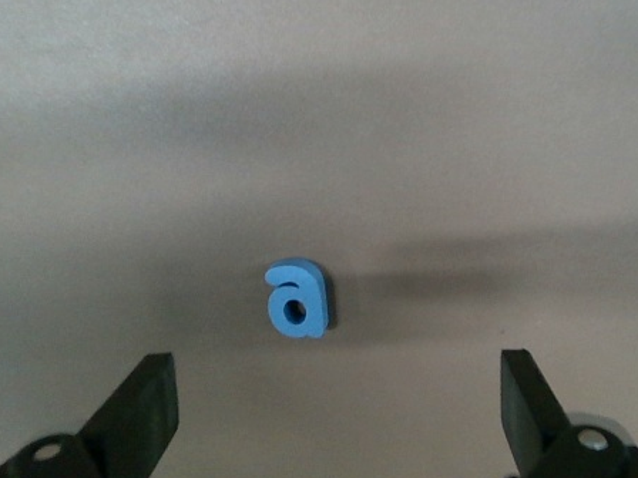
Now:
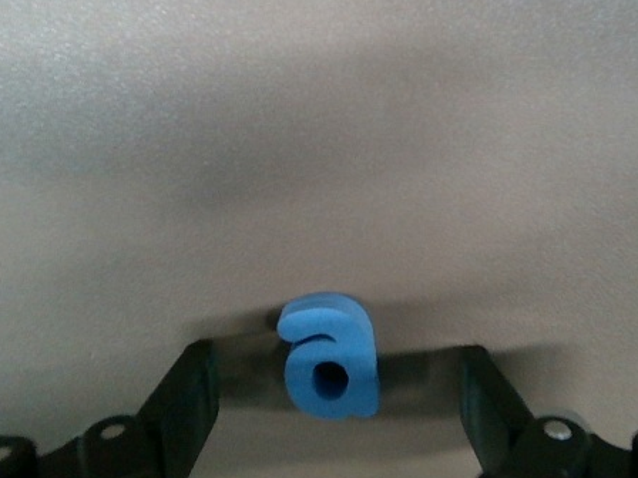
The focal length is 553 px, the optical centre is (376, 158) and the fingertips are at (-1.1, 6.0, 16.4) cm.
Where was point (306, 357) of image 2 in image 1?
[280, 296]
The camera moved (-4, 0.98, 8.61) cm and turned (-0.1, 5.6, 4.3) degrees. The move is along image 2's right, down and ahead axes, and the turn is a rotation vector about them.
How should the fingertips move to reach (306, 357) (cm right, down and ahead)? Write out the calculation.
In image 1: (280, 296)
Lens distortion: small
Corrected for the turn = (280, 296) rotated by (0.1, -5.6, -4.3) degrees = (234, 307)
Shift in x = 234 - 306 = -72 px
Pixels from centre = 234 - 376 = -142 px
Depth = (focal length * move right - pixels from centre * move ahead) / shift = (553 * (-4) - (-142) * 8.61) / (-72) = (-2212 - (-1222.62)) / (-72) = -989.38 / (-72) = 13.7 cm
Right of the camera = (x - centre x) * depth / focal length = (306 - 376) * 13.7 / 553 = -1.7 cm
Down from the camera = (y - centre y) * depth / focal length = (357 - 158) * 13.7 / 553 = 4.9 cm
From the fingertips = (right, down, depth) - fingertips = (-1.7, 4.9, 13.7) - (-1.1, 6.0, 16.4) = (-0.6, -1.1, -2.7) cm
Would closing now pinch that exact spot? maybe
